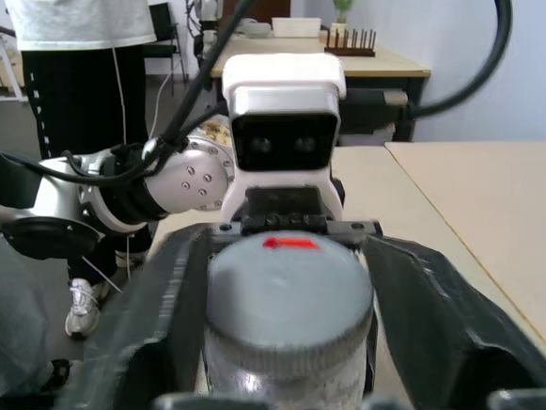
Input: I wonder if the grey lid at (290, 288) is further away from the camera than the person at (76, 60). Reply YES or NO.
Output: NO
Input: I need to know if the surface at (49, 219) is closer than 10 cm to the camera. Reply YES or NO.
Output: NO
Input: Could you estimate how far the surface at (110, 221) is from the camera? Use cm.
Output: 27.3 cm
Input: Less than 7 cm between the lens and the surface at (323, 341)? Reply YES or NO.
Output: NO
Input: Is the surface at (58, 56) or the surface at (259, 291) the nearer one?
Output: The surface at (259, 291)
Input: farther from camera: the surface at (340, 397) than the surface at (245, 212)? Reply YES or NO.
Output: NO
